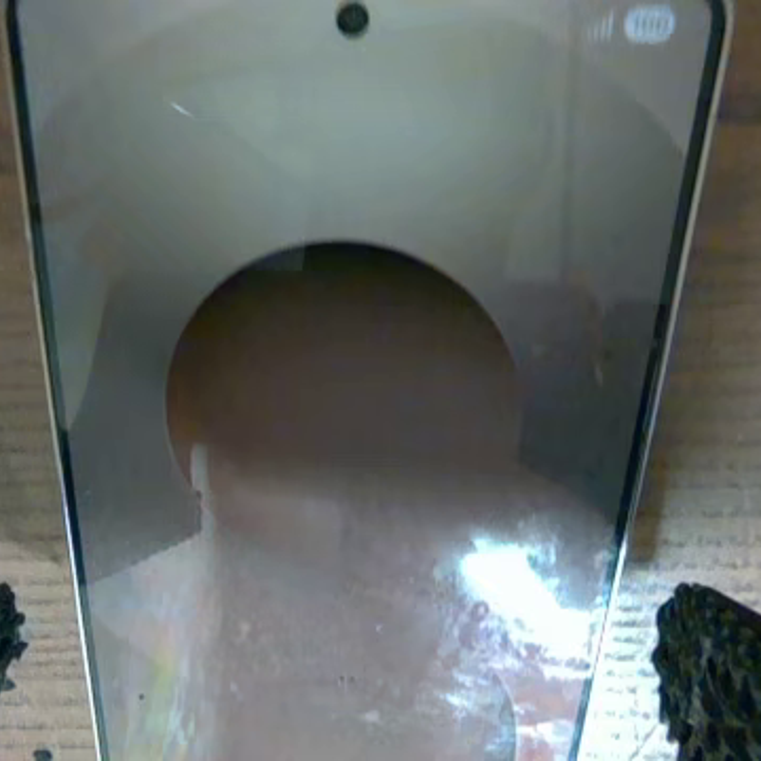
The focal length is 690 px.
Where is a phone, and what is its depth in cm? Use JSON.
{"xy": [362, 189], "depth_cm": 8.5}
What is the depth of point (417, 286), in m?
0.089
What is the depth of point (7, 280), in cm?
9.4
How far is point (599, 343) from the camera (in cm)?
9.1
